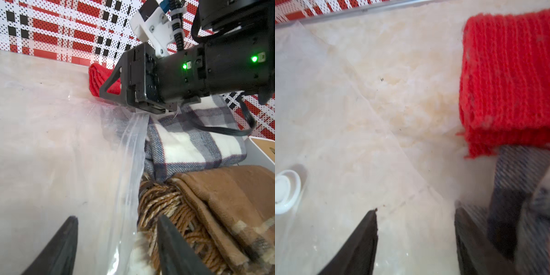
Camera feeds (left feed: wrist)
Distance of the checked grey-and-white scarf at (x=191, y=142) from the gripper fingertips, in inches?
~10.1 in
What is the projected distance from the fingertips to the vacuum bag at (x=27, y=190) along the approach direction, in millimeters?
~82 mm
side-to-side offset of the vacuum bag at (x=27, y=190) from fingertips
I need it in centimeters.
left: 11.1 cm
